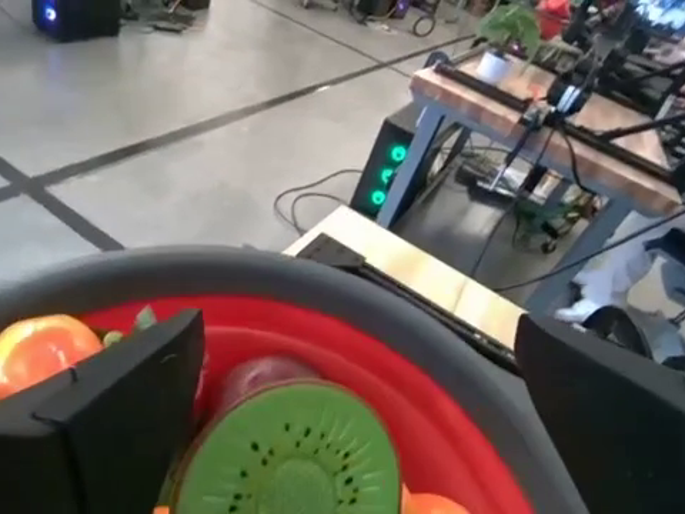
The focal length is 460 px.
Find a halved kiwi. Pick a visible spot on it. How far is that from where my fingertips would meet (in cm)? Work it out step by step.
Where the fingertips would meet: at (362, 341), depth ≈ 11.0 cm
Halved kiwi: at (294, 456), depth ≈ 9.9 cm
Ahead = object depth − fingertip depth = 9.9 − 11.0 = -1.1 cm
Right of the fingertips ≈ -1.5 cm
Down from the fingertips ≈ 2.3 cm
Total distance = √(ahead² + right² + down²) = √((-1.1)² + (-1.5)² + 2.3²) = 3.0 cm
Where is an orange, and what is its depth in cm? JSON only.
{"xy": [36, 354], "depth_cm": 12.0}
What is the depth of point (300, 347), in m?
0.173
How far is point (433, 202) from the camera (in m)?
2.311
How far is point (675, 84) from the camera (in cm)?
193.9
